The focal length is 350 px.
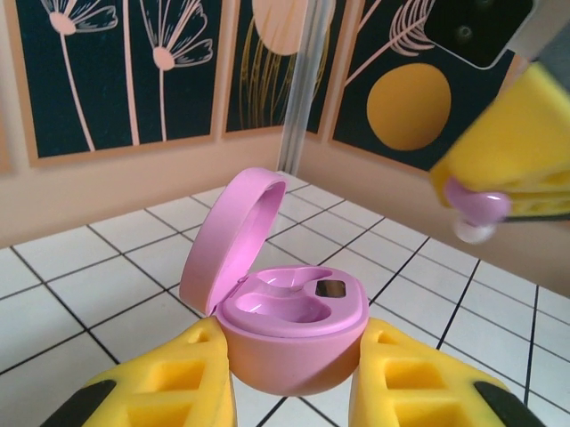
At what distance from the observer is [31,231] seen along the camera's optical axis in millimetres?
487

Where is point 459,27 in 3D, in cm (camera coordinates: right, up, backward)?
(8.5, 9.1, -16.8)

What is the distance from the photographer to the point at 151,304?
419 millimetres

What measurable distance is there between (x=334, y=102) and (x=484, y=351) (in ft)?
1.982

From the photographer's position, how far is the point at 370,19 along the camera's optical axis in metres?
0.737

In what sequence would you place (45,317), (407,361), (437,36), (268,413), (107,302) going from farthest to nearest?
(107,302) > (45,317) > (268,413) > (437,36) > (407,361)

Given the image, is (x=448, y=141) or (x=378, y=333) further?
(x=448, y=141)

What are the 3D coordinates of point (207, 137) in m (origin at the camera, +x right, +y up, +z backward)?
(-0.149, 0.153, -0.690)

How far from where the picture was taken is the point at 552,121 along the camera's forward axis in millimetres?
99

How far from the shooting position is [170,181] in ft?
2.154

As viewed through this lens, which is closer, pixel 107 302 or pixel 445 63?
pixel 107 302

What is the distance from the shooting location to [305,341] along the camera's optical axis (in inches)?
2.93

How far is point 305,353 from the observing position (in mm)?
75

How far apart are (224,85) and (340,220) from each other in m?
0.347

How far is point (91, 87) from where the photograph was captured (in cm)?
47.7

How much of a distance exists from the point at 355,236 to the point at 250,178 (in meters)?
0.606

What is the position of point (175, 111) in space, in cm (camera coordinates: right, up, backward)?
(-18.5, 17.9, -60.5)

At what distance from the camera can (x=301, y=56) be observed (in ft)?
2.692

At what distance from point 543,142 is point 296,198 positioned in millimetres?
674

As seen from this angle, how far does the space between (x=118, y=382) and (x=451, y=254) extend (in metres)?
0.702

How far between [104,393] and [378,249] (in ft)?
2.012

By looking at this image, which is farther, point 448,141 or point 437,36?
point 448,141

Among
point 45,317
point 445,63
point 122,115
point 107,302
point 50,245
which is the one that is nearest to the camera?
point 45,317
